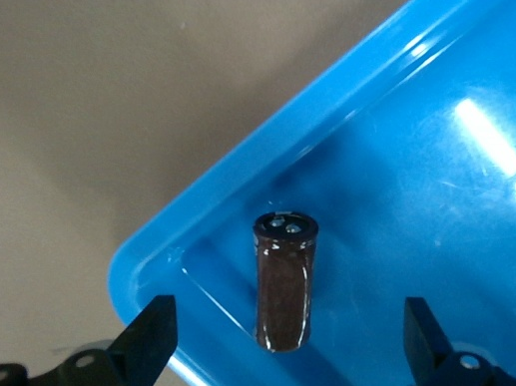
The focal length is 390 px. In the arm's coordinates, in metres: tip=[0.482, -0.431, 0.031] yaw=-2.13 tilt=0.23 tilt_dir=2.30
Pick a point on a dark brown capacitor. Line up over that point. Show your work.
Dark brown capacitor: pixel (284, 283)
Spot straight below the gripper: (292, 304)
Gap right in the image ≈ -0.002 m
Gap up in the image ≈ 0.011 m
Image right, in the arm's axes = (cos(yaw), sin(yaw)) = (cos(-2.13), sin(-2.13)) = (-0.531, -0.848)
Image up, in the arm's axes = (-sin(yaw), cos(yaw)) = (0.848, -0.531)
Move = gap right · image right + gap up · image up = -0.002 · (-0.531, -0.848) + 0.011 · (0.848, -0.531) = (0.010, -0.004) m
Target = tip + move = (0.482, -0.431) + (0.010, -0.004) = (0.492, -0.435) m
Length of the move = √(0.010² + (-0.004)²) = 0.011 m
Lined up before the move (within 0.02 m)? 0.011 < 0.02, so yes
